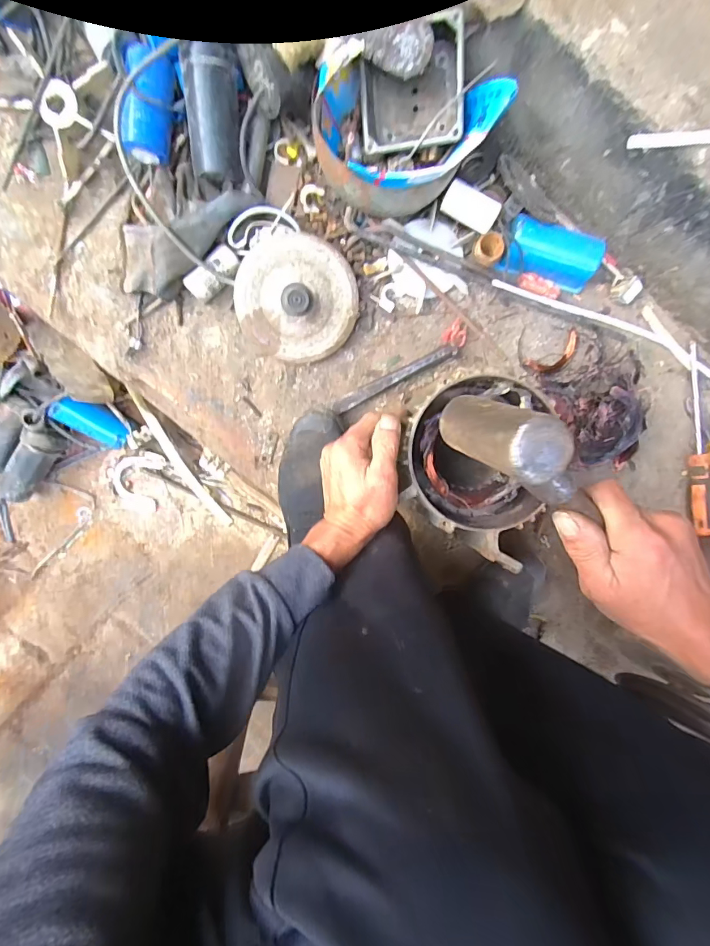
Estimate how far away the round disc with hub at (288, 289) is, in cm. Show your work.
Edges: (290, 230), (290, 364)
True span across the view ~ 16.1 cm
Apparent span = 364 - 230 = 134 px
Focal length ~ 440 px
Distance = focal length * true span / apparent span = 440 * 16.1 / 134 = 52.9 cm
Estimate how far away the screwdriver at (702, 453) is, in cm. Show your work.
Edges: (696, 344), (696, 532)
True span across the view ~ 24.9 cm
Apparent span = 532 - 344 = 188 px
Distance = focal length * true span / apparent span = 440 * 24.9 / 188 = 58.3 cm
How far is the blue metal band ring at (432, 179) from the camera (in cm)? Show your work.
Edges: (313, 103), (513, 102)
True span across the view ~ 21.9 cm
Apparent span = sqrt((513 - 313)**2 + (103 - 102)**2) = 200 px
Distance = focal length * true span / apparent span = 440 * 21.9 / 200 = 48.2 cm
